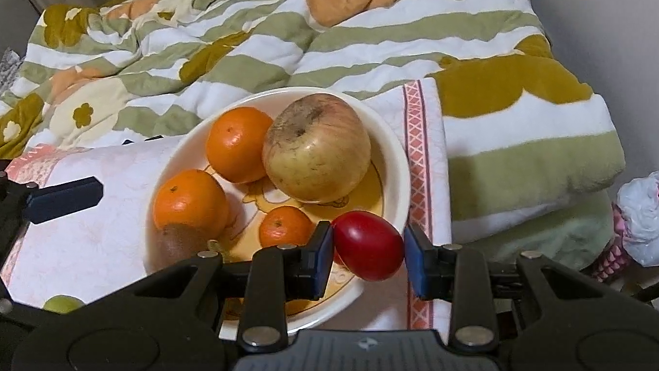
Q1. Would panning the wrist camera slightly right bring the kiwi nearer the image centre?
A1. no

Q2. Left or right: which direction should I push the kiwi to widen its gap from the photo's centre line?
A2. left

